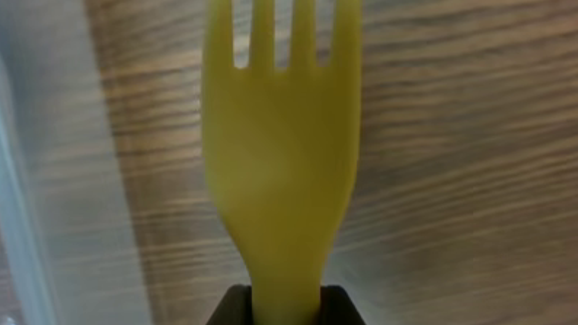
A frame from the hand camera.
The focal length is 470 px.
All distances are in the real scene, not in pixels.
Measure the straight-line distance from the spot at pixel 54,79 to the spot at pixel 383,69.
Around 15 centimeters
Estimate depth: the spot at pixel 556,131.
Around 21 centimeters
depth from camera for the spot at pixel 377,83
Around 21 centimeters
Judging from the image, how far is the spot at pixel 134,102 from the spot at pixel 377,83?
Around 11 centimeters
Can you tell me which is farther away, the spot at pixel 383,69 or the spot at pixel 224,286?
The spot at pixel 224,286
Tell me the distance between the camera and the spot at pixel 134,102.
Around 22 centimeters
